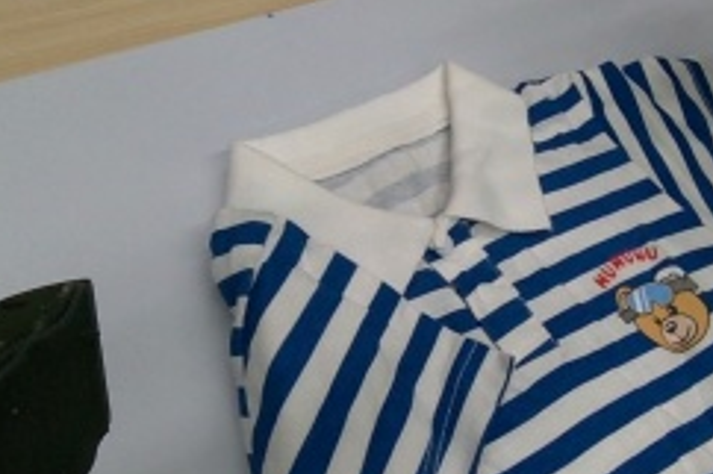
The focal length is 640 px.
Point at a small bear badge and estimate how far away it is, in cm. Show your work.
Position in the image: (661, 313)
Edges: (654, 284), (678, 350)
Apparent size = √((678 − 654)² + (350 − 284)²) = 70 px
Actual size ≈ 2.9 cm
Depth = focal length × actual size / apparent size = 640 × 2.9 / 70 = 26.5 cm
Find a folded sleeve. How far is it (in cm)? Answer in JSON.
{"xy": [384, 437], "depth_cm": 19.6}
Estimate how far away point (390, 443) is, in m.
0.196
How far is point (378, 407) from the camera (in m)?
0.200
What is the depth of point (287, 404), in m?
0.181
